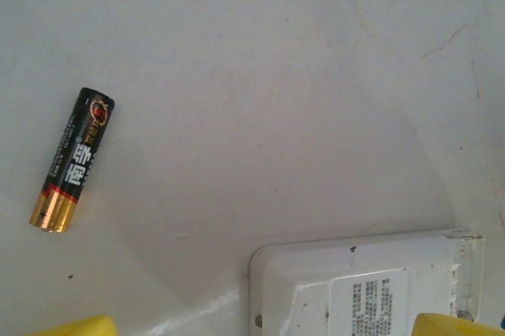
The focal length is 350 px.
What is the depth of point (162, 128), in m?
0.12
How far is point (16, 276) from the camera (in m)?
0.10
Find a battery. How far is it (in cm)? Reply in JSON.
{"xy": [54, 211], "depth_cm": 10.0}
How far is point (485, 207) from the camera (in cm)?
19.4
